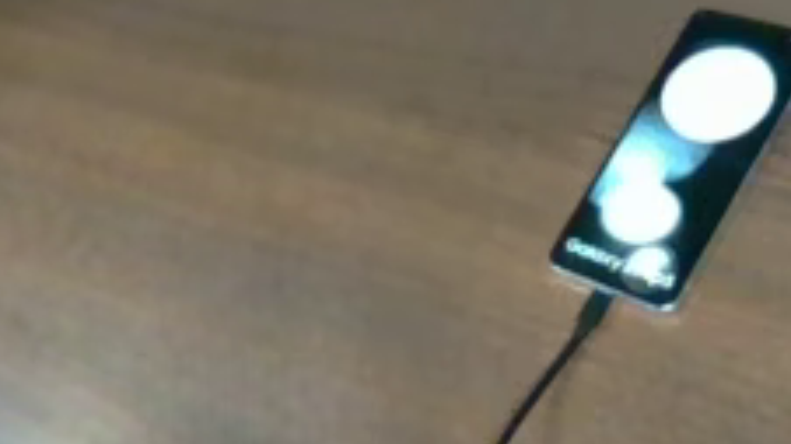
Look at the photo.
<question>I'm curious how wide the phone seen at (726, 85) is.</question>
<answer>~6.7 centimetres.</answer>
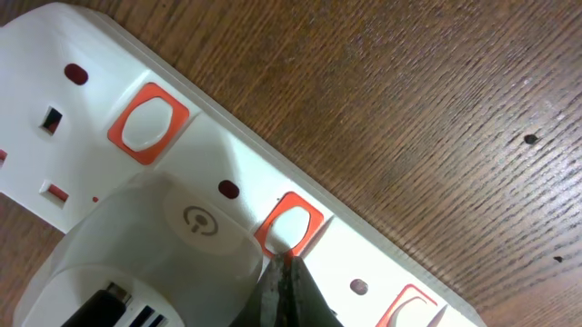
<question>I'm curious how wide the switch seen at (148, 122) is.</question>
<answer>~1.3 centimetres.</answer>
